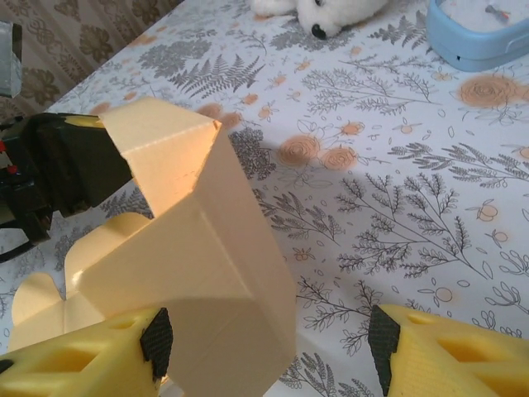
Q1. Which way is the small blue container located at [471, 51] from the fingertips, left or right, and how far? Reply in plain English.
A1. Probably 0.182 m to the right.

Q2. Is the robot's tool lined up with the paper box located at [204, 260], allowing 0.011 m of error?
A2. No

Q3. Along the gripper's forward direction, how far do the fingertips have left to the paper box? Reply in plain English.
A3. 0.013 m more.

